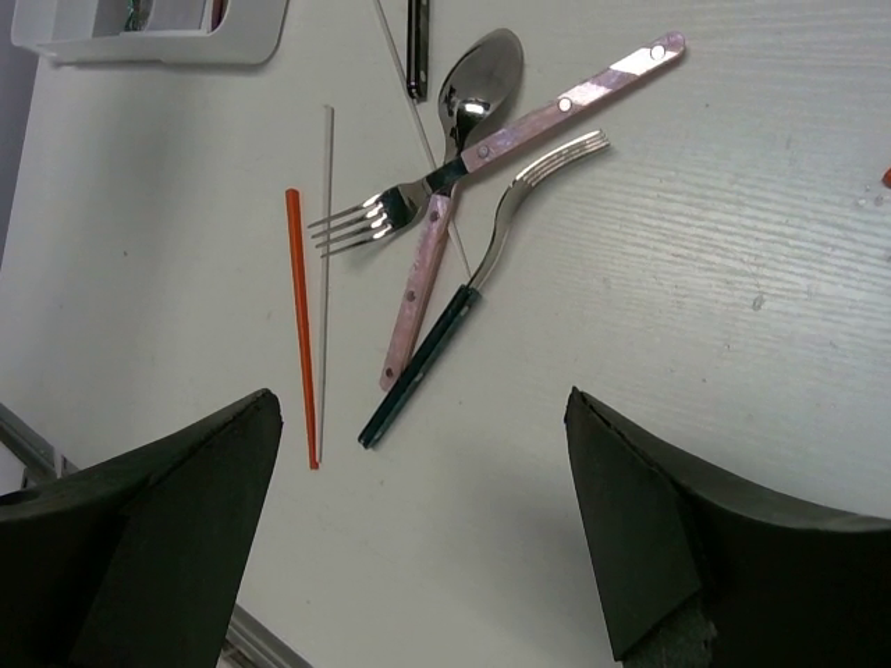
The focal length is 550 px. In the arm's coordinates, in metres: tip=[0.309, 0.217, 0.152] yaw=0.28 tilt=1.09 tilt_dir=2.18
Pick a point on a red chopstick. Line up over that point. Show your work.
Red chopstick: at (293, 198)
Going straight down, the gripper lands at: (580, 403)
Offset right in the picture ≈ -0.192 m
Offset up in the picture ≈ 0.136 m
Picture right, in the arm's axes = (cos(yaw), sin(yaw)) = (cos(0.28), sin(0.28)) = (0.961, 0.276)
Picture up, in the arm's axes = (-sin(yaw), cos(yaw)) = (-0.276, 0.961)
Move = offset right · picture right + offset up · picture up = -0.192 · (0.961, 0.276) + 0.136 · (-0.276, 0.961) = (-0.222, 0.078) m
New position = tip + move = (0.309, 0.217) + (-0.222, 0.078) = (0.087, 0.295) m
Length of the move = √((-0.222)² + 0.078²) = 0.235 m
Lined up before moving (within 0.02 m)? 0.235 ≥ 0.02, so no
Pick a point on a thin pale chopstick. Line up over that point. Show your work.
Thin pale chopstick: at (329, 110)
Going straight down, the gripper lands at: (580, 403)
Offset right in the picture ≈ -0.161 m
Offset up in the picture ≈ 0.190 m
Picture right, in the arm's axes = (cos(yaw), sin(yaw)) = (cos(0.28), sin(0.28)) = (0.961, 0.276)
Picture up, in the arm's axes = (-sin(yaw), cos(yaw)) = (-0.276, 0.961)
Move = offset right · picture right + offset up · picture up = -0.161 · (0.961, 0.276) + 0.190 · (-0.276, 0.961) = (-0.207, 0.138) m
New position = tip + move = (0.309, 0.217) + (-0.207, 0.138) = (0.102, 0.355) m
Length of the move = √((-0.207)² + 0.138²) = 0.249 m
Lined up before moving (within 0.02 m)? 0.249 ≥ 0.02, so no
